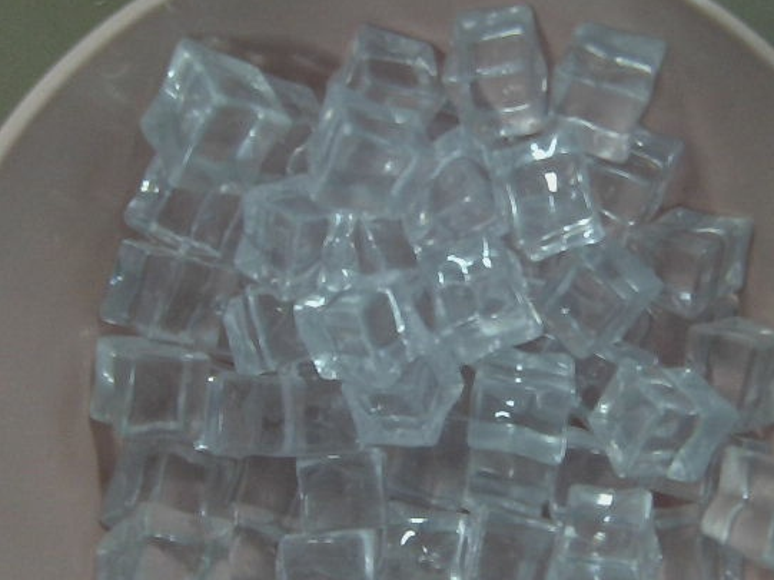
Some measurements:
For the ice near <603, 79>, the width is 2 centimetres.
